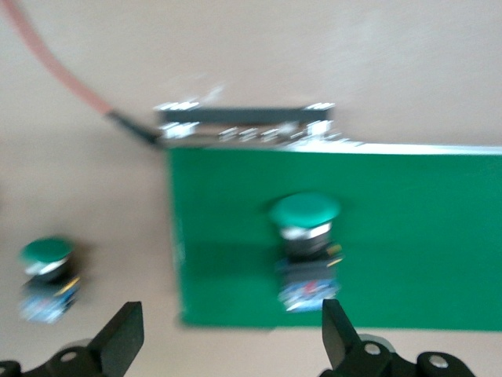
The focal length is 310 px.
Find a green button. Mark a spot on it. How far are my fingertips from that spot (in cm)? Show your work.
Where the fingertips would meet: at (234, 307), depth ≈ 16.4 cm
Green button: at (306, 210), depth ≈ 21.2 cm
Forward = object depth - fingertip depth = 21.2 - 16.4 = 4.8 cm
Right of the fingertips ≈ 4.7 cm
Down from the fingertips ≈ -5.0 cm
Total distance = √(forward² + right² + down²) = √(4.8² + 4.7² + (-5.0)²) = 8.4 cm
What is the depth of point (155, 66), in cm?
25.3
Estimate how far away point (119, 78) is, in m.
0.256
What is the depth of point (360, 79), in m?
0.253
